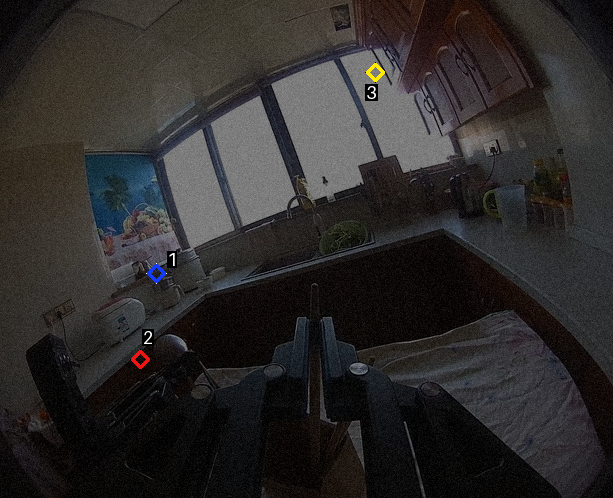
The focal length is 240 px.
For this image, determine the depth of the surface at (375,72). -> It's roughly 1.38 m from the lens.
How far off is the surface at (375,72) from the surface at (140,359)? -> Looks like 2.43 m.
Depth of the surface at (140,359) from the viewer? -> 0.82 m or so.
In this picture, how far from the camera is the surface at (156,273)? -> 1.58 m from the camera.
